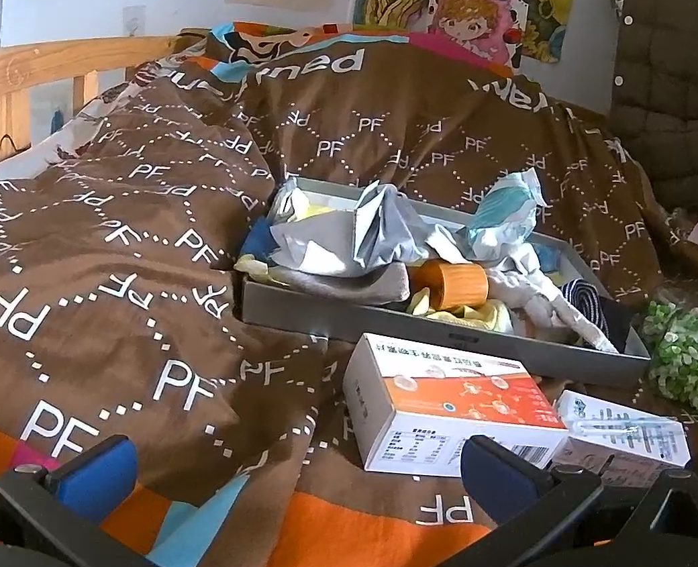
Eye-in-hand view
Between the spot at pixel (313, 47) and the spot at pixel (352, 335), the one closer to the camera is the spot at pixel (352, 335).
Of the two, the spot at pixel (404, 453) and the spot at pixel (500, 298), the one nearest the camera is the spot at pixel (404, 453).
The estimated depth of the spot at pixel (192, 72) from the camera is 83.9 centimeters.
In the depth comparison of the spot at pixel (601, 406) and the spot at pixel (68, 25), the closer one is the spot at pixel (601, 406).
